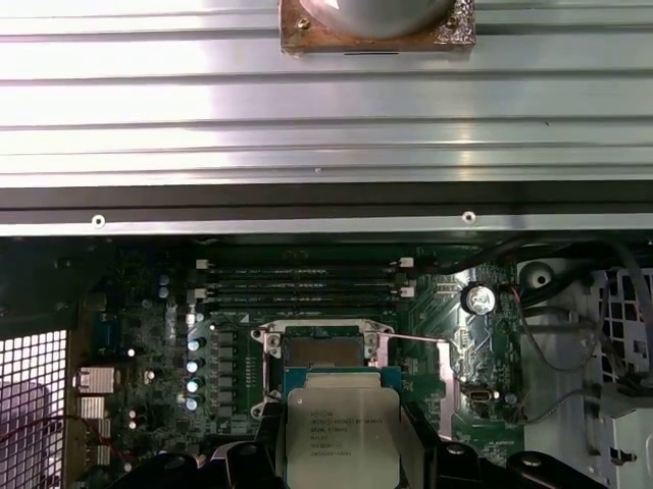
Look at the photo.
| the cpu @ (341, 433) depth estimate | 15 centimeters |
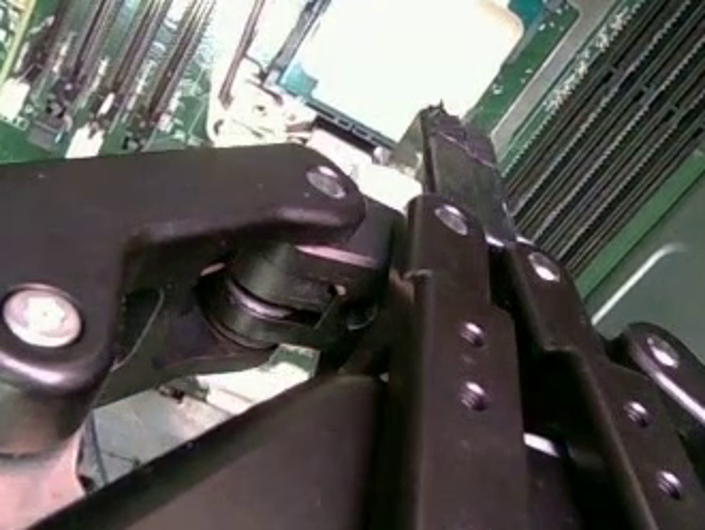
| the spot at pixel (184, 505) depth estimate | 7 centimeters |
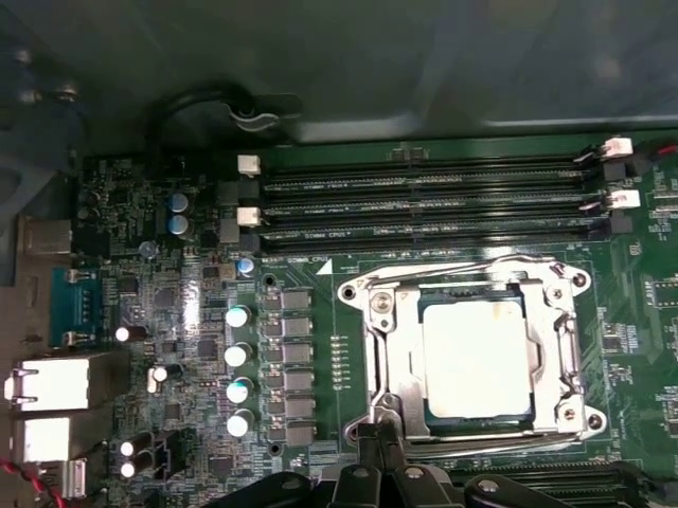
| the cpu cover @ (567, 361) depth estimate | 16 centimeters |
